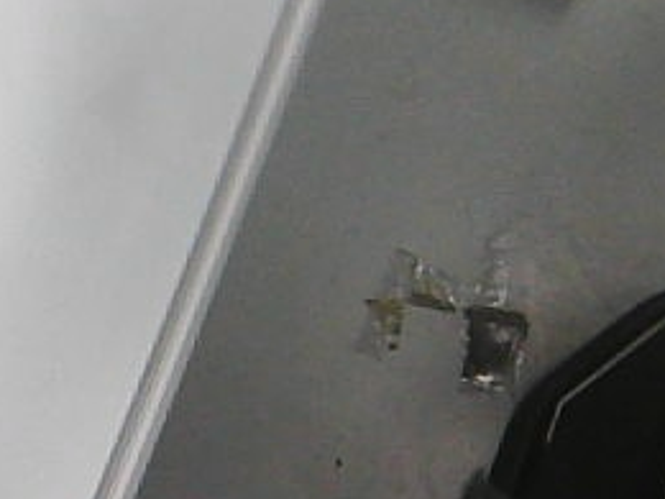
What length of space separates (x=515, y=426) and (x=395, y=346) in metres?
0.108

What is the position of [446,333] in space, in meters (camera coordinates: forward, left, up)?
(0.975, -0.085, -0.064)

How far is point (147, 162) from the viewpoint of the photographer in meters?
0.341

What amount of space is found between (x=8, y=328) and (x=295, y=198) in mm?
668

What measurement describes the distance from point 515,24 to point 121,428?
74.6 cm

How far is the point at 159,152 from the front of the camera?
0.345 m

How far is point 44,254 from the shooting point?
0.317 metres

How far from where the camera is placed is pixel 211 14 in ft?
1.153

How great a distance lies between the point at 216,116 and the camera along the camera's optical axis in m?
0.362

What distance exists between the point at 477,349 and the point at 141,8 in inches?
26.63

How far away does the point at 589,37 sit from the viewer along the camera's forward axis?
1.041 m

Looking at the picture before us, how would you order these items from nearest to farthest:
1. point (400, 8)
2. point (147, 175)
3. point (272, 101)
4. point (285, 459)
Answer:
point (147, 175), point (272, 101), point (285, 459), point (400, 8)

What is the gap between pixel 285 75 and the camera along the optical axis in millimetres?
383

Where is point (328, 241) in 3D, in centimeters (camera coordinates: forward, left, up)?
(97.5, 0.3, 0.6)

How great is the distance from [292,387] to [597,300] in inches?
9.58

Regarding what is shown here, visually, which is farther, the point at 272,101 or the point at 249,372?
the point at 249,372

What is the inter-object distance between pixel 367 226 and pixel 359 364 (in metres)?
0.107

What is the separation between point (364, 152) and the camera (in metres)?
0.995

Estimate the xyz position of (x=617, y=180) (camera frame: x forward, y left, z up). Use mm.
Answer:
(1024, -216, 52)

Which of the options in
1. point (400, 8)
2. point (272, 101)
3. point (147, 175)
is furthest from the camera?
point (400, 8)

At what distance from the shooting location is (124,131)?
0.332 metres
